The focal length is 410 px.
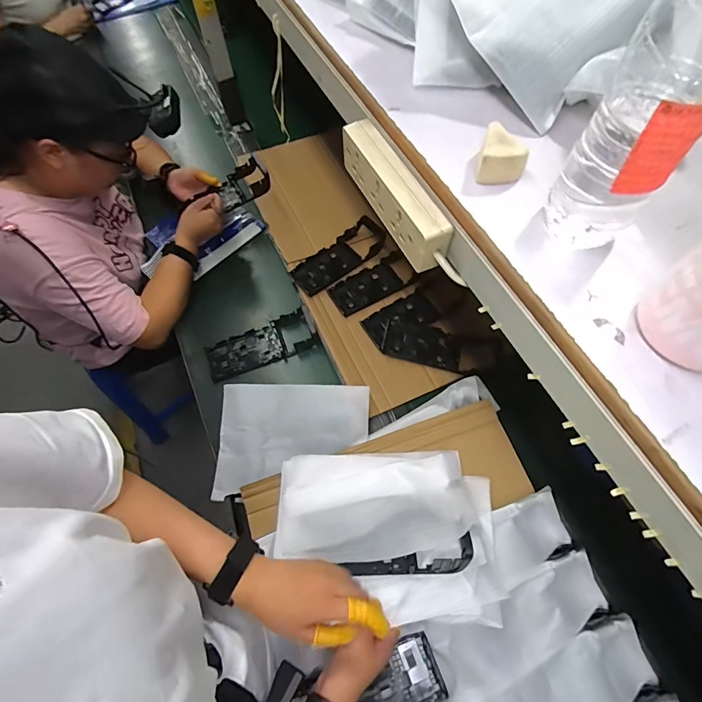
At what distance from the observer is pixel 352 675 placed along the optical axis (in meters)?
0.43

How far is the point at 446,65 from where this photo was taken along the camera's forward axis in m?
0.41

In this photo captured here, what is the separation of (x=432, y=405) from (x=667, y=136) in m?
0.51

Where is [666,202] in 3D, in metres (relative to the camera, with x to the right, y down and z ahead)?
(0.259, -0.122, 0.335)

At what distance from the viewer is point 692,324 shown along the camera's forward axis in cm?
24.8

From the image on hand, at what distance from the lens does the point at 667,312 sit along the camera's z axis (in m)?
0.26

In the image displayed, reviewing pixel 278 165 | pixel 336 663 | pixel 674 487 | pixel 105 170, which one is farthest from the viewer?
pixel 278 165

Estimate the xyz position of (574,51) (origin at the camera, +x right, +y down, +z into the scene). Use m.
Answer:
(0.203, -0.272, 0.371)

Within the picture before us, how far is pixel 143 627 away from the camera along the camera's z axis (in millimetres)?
247

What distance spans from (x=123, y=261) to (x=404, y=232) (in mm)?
700

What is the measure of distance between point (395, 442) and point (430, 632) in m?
0.26

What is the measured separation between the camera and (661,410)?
0.26m

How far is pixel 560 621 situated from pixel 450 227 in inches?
20.54

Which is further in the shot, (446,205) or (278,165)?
(278,165)

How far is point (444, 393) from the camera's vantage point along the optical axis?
71.6 centimetres

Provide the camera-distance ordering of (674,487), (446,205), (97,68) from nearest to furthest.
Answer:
(674,487)
(446,205)
(97,68)

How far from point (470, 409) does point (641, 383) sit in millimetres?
400

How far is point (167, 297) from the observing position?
2.689ft

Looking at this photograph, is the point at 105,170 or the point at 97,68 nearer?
the point at 97,68

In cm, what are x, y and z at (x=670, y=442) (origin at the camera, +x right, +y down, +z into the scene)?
(19.9, 5.7, 25.4)

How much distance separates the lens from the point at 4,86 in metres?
0.60

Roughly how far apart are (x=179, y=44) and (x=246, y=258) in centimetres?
89.8
